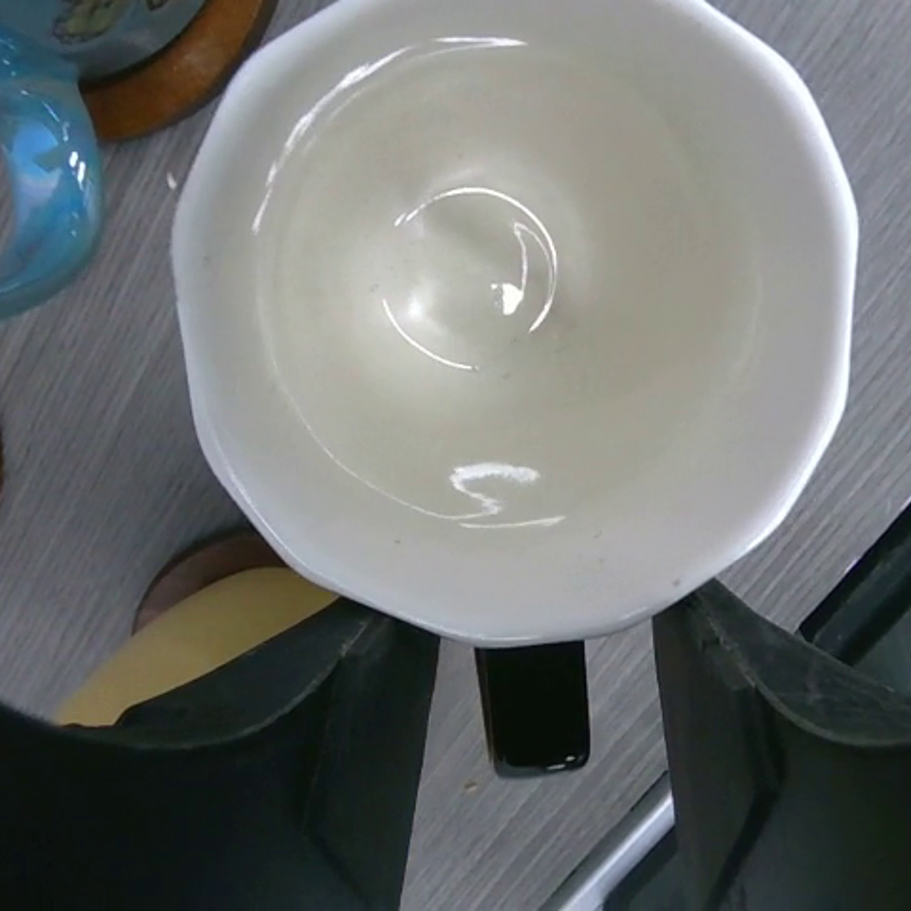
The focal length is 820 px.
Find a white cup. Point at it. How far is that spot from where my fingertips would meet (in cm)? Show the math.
Where the fingertips would meet: at (543, 559), depth: about 14.9 cm
White cup: at (515, 232), depth: about 12.5 cm
Ahead = object depth - fingertip depth = 12.5 - 14.9 = -2.4 cm
Right of the fingertips: about -0.4 cm
Down from the fingertips: about -5.3 cm
Total distance = sqrt(ahead^2 + right^2 + down^2) = sqrt((-2.4)^2 + (-0.4)^2 + (-5.3)^2) = 5.8 cm
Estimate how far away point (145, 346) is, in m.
0.22
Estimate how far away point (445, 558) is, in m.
0.11
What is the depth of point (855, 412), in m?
0.23
